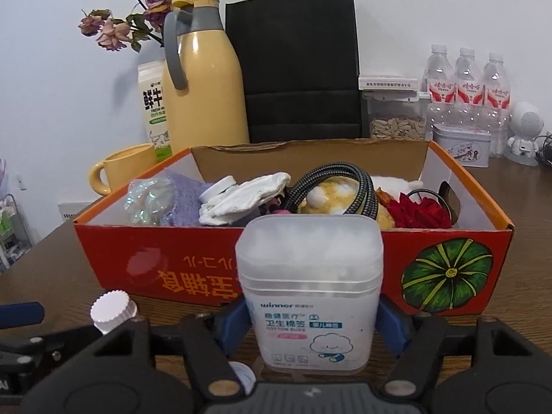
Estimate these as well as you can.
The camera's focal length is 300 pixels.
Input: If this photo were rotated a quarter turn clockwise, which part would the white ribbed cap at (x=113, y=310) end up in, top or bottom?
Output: top
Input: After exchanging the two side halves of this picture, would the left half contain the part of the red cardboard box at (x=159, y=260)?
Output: no
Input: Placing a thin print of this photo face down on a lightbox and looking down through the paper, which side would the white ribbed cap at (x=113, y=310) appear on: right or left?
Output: right
